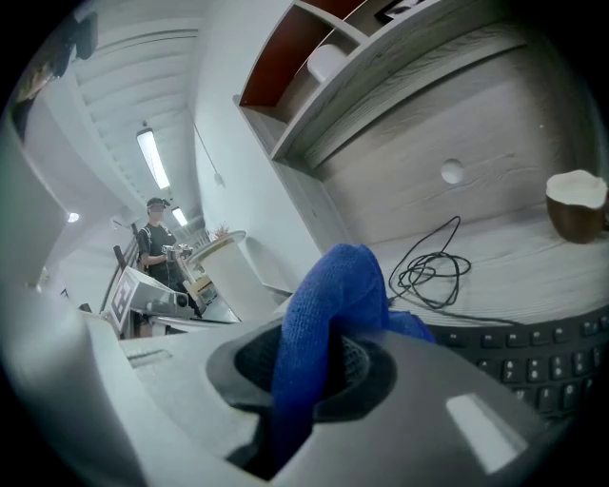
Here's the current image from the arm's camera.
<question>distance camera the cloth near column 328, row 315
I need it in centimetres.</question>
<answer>7.9 centimetres</answer>
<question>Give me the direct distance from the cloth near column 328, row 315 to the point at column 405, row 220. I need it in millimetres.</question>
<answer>338 millimetres</answer>
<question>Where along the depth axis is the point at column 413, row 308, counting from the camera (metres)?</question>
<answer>0.146 metres</answer>
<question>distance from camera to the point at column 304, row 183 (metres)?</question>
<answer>0.371 metres</answer>
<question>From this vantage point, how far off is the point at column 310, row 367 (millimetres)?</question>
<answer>65 millimetres</answer>
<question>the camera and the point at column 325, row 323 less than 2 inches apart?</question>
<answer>No</answer>
